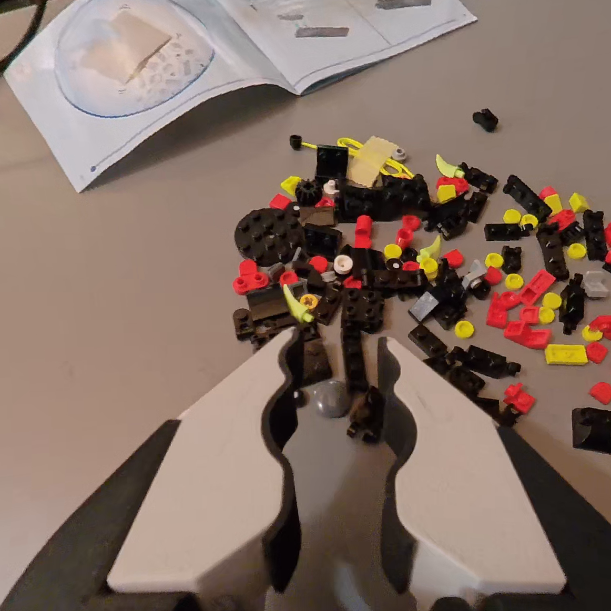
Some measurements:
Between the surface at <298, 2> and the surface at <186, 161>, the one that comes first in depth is the surface at <186, 161>.
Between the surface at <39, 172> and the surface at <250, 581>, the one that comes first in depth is the surface at <250, 581>.
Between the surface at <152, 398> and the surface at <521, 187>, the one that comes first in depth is the surface at <152, 398>.
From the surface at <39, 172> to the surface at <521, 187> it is 9.4 inches.
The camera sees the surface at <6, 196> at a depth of 9.2 inches.
